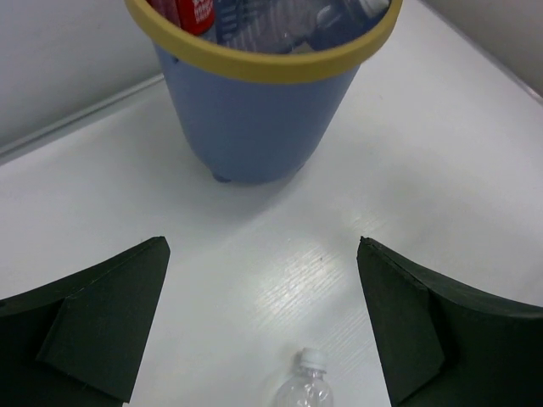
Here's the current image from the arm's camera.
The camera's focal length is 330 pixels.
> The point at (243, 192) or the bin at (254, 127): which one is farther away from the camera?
the point at (243, 192)
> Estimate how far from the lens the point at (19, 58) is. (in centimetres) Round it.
45 centimetres
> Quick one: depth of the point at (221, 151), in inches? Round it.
15 inches
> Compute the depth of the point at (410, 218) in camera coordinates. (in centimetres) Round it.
51 centimetres
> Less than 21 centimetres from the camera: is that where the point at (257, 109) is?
nope
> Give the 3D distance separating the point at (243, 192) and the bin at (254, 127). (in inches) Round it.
7 inches
